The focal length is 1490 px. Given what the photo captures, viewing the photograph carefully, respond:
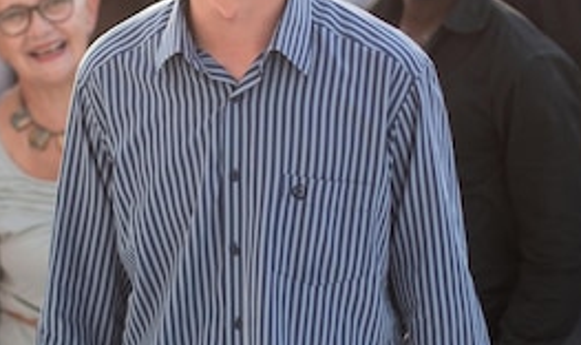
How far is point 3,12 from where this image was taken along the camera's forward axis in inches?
110

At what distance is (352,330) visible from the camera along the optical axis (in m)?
1.94

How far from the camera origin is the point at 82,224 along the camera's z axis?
201 cm

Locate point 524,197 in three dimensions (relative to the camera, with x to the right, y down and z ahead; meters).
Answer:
(0.39, 0.04, 2.58)

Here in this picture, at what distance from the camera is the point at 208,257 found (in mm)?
1910

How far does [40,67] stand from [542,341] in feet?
3.37

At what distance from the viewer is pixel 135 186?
6.40ft

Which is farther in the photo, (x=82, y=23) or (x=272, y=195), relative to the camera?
(x=82, y=23)

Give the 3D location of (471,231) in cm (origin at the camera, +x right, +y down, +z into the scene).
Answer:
(31, 10, 263)

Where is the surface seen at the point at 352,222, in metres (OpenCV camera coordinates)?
(0.08, 0.06, 1.91)

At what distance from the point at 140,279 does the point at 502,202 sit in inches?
34.2

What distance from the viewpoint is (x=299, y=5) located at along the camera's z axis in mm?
1923

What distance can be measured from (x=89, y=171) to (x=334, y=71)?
1.18 ft

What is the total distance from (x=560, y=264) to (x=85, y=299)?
0.93m

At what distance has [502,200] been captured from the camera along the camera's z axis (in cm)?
262

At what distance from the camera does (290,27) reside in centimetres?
189

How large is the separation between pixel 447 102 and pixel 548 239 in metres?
0.29

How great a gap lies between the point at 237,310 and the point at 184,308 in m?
0.08

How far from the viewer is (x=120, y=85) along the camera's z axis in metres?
1.96

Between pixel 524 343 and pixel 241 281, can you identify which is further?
pixel 524 343
